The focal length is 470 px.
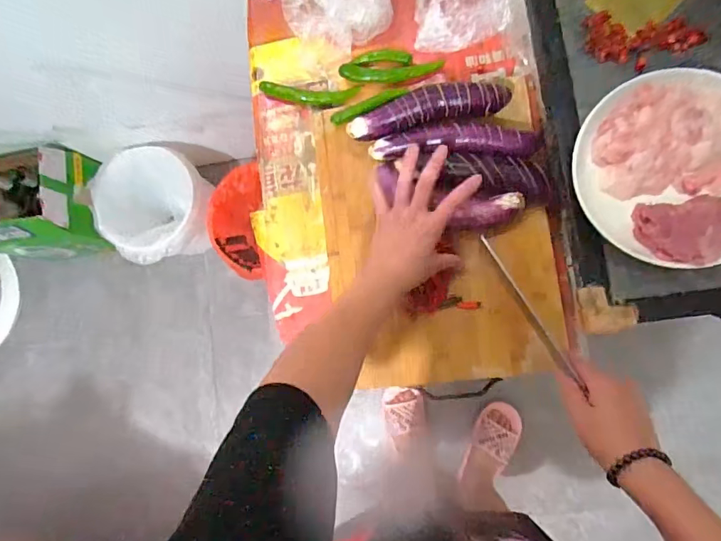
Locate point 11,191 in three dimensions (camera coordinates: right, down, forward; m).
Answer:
(-0.948, -0.216, 1.283)

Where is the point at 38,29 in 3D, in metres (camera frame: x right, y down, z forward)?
(-0.634, -0.474, 0.928)

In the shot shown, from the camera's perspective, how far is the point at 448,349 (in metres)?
0.64

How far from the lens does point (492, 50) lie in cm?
65.8

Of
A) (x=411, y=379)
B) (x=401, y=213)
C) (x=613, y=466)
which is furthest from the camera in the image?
(x=411, y=379)

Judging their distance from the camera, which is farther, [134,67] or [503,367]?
[134,67]

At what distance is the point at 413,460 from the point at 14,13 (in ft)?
4.24

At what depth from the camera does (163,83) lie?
46.09 inches

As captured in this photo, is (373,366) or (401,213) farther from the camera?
(373,366)

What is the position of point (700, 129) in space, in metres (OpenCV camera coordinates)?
(0.332, -0.137, 0.461)

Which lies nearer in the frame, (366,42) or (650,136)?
(650,136)

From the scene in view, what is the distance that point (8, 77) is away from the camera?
934 mm

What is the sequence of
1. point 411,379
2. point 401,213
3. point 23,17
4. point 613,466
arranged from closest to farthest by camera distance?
1. point 613,466
2. point 401,213
3. point 411,379
4. point 23,17

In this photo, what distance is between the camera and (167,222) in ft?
4.42

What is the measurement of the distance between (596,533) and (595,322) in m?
0.98

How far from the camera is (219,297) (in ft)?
4.63

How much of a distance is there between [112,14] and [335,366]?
39.24 inches

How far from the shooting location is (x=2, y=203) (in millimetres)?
1289

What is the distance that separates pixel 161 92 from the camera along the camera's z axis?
1.18 metres

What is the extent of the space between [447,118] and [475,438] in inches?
35.24

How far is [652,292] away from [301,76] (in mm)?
533

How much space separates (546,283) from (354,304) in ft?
0.96

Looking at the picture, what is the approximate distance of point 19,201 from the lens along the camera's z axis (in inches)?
51.87
